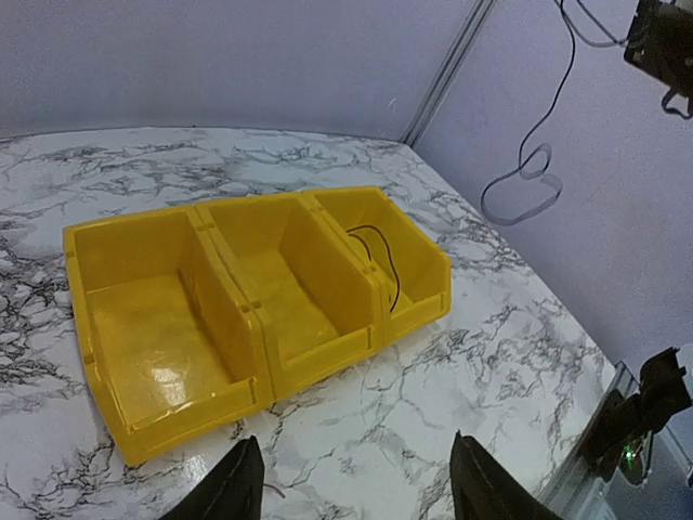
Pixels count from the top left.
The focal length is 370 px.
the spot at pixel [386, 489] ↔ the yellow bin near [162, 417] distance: 18.6 cm
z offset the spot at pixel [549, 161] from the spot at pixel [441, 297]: 24.0 cm
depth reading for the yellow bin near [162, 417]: 20.1 cm
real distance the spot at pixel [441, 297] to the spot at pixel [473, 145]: 51.9 cm
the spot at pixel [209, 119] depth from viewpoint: 58.6 cm
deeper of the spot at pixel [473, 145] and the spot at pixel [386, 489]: the spot at pixel [473, 145]
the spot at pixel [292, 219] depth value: 38.4 cm
